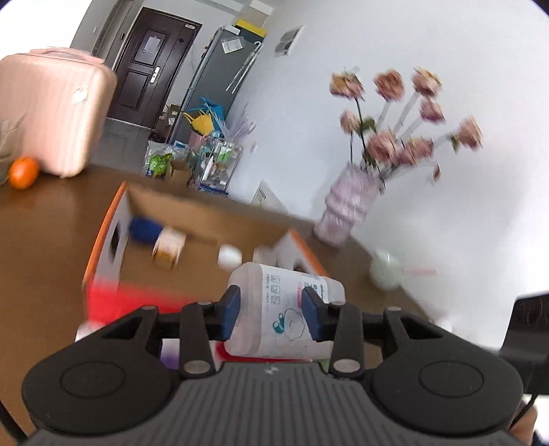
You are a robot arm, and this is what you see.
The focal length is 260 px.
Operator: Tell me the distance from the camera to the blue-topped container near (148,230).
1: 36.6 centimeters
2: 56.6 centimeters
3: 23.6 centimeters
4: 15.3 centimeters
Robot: 1
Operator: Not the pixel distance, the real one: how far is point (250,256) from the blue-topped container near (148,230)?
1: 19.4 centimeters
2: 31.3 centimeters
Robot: 1
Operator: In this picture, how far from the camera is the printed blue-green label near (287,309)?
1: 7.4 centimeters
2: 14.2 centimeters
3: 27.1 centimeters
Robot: 2
